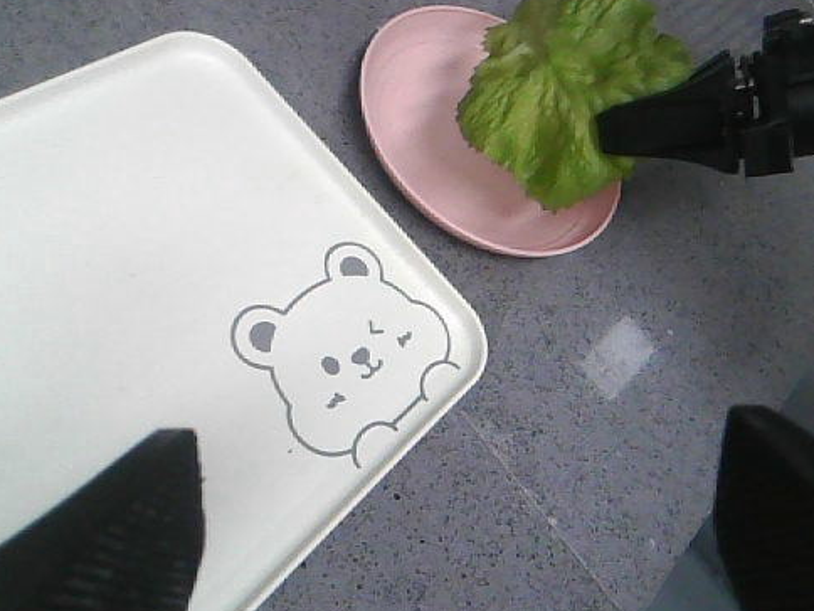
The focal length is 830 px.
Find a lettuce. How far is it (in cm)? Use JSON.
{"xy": [582, 49], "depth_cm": 47.2}
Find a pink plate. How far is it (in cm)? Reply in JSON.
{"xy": [421, 58], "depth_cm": 56.8}
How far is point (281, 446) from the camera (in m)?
0.408
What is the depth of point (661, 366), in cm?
55.5
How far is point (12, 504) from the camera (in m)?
0.346
